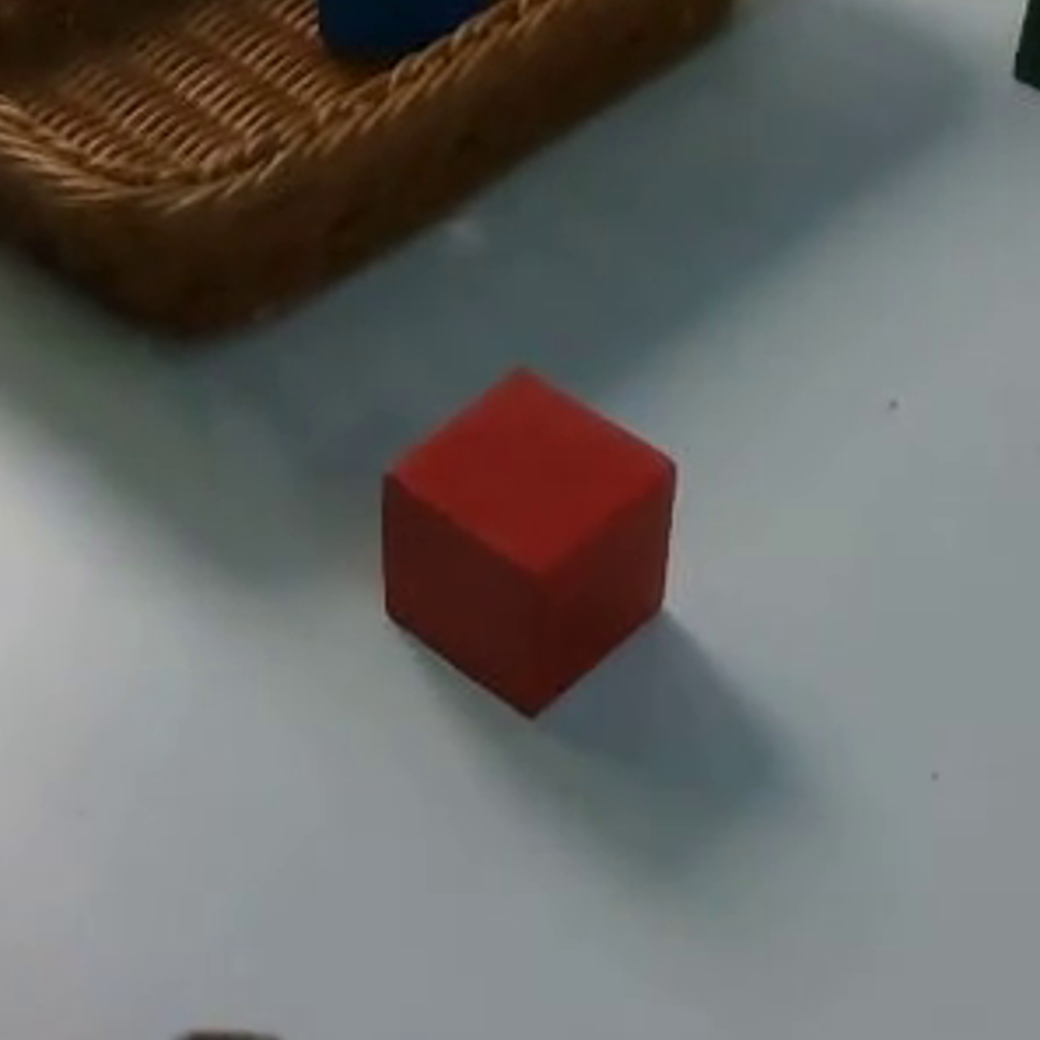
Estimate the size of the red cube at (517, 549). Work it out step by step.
Real size ≈ 6.9 cm
Endpoints: (442, 653), (611, 422)
Size in the image = √((611 − 442)² + (653 − 422)²) = 286 px
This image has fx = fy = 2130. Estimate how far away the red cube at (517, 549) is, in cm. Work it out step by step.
Depth = focal length × real size ÷ size in the image = 2130 × 6.9 ÷ 286 = 51.4 cm
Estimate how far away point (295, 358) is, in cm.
60.0
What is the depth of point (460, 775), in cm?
50.1
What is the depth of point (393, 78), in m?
0.567
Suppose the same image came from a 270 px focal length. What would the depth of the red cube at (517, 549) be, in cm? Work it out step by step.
Depth = focal length × real size ÷ size in the image = 270 × 6.9 ÷ 286 = 6.5 cm
